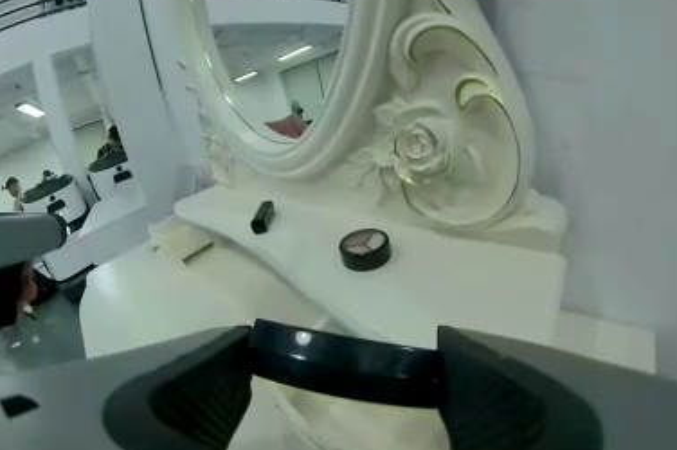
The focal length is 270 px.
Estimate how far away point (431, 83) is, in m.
0.22
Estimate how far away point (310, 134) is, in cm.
32.7
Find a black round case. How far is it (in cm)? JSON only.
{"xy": [310, 357], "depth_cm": 7.6}
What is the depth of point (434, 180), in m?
0.24
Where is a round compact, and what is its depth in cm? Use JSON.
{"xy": [362, 249], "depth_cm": 24.6}
